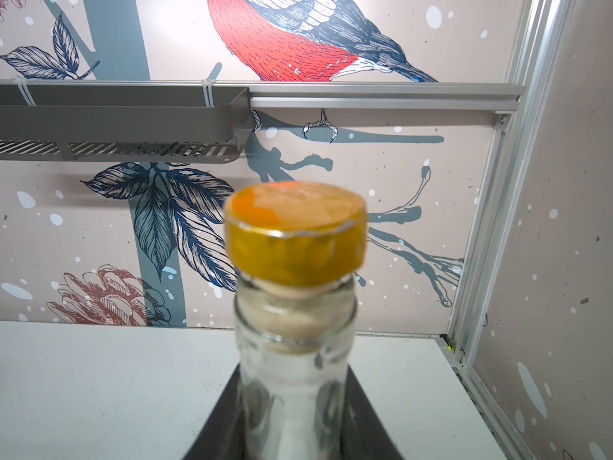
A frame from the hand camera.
Q1. So how far is pixel 156,207 from pixel 33,221? [inches] Roughly is fine.
A1. 10 inches

Q2. Given 40 inches, is pixel 156,207 nearer the camera than that? Return a boolean.
A2. True

Q3. Judging from the image, how far is pixel 275,71 from pixel 484,224? [inches] Roughly is fine.
A3. 17 inches

Q4. Pixel 241,314: more than 2 inches from the lens or not? Return a boolean.
A4. True

Q5. So how far is pixel 241,314 from pixel 457,21? [inches] Roughly is fine.
A5. 20 inches

Q6. Camera-to-pixel 65,367 range? [inches] Roughly is fine.
A6. 17 inches

Q7. Find the depth of pixel 275,71. [inches] Roughly is fine.
A7. 16 inches

Q8. Say whether pixel 484,224 is located less than 42 inches from the camera that shot this. Return a boolean.
A8. True

